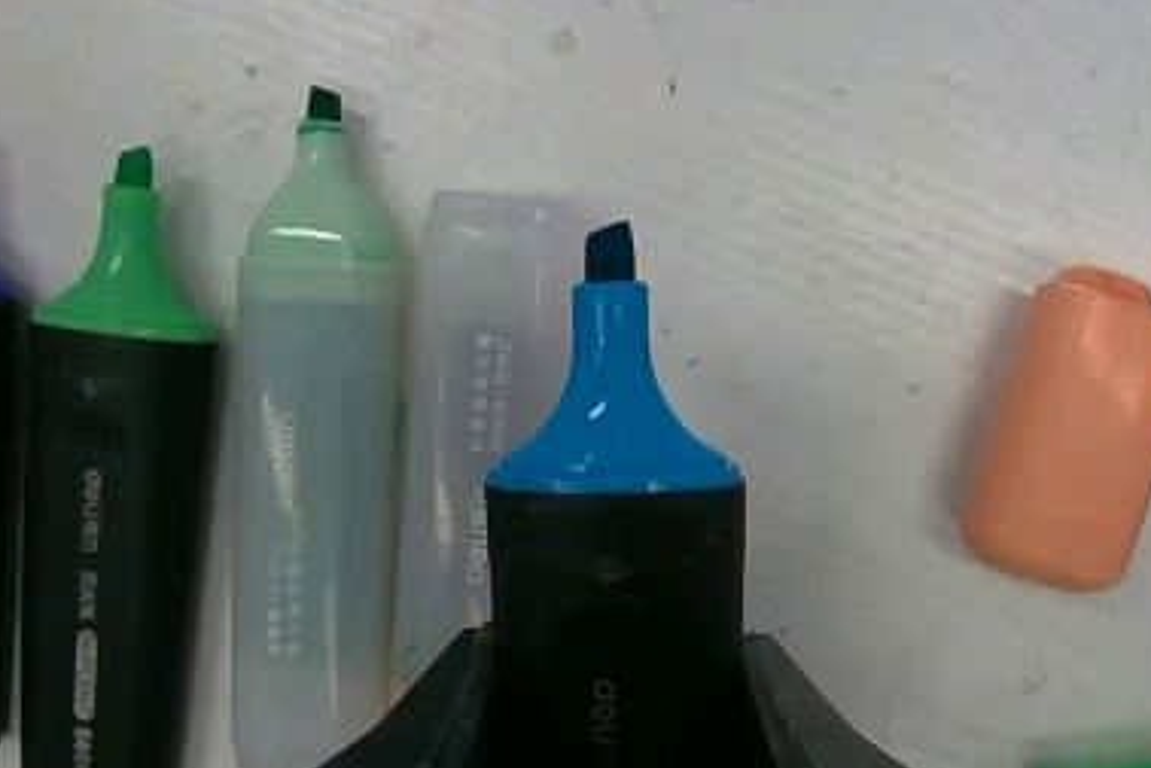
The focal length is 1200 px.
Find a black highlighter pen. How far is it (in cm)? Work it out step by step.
Pixel: (613, 757)
Opposite edges: (494, 675), (741, 675)
Apparent span = 741 − 494 = 247 px
True span ≈ 2.6 cm
Distance = focal length × true span / apparent span = 1200 × 2.6 / 247 = 12.6 cm
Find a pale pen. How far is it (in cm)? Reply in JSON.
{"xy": [312, 467], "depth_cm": 17.4}
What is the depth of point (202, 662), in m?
0.190
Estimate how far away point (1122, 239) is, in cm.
17.5
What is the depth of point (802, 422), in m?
0.181
